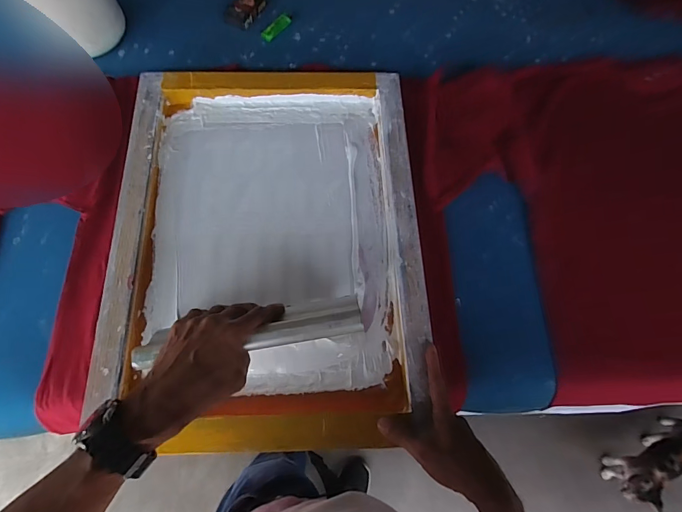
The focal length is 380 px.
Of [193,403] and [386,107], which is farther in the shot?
[386,107]

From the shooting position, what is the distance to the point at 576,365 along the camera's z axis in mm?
1198

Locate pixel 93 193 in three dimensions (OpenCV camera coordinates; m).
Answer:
(-0.396, -0.100, 0.570)

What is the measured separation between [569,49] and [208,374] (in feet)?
2.993

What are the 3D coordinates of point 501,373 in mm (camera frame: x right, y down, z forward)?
(254, 187, 619)

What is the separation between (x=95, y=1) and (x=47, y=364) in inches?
24.33

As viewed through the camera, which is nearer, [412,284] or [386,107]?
[412,284]

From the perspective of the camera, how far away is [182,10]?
2.405ft

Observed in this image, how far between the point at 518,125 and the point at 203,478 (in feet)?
4.556

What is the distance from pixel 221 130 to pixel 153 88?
136 mm

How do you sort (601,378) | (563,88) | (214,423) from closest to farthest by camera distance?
1. (214,423)
2. (563,88)
3. (601,378)

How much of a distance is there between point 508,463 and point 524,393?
3.819 feet

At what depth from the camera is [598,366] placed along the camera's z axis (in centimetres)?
116.4

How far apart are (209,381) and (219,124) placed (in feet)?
1.597

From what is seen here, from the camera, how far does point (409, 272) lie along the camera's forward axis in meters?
0.563

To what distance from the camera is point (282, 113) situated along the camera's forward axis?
675 mm

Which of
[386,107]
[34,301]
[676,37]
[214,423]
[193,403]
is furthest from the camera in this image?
[676,37]

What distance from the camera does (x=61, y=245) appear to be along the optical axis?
0.565 meters

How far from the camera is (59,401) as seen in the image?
1.592 ft

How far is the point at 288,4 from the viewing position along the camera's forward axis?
77.3 cm

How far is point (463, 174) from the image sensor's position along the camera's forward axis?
64.1 centimetres

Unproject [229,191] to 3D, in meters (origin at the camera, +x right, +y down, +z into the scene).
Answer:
(-0.188, -0.108, 0.615)

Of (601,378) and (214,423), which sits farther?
(601,378)
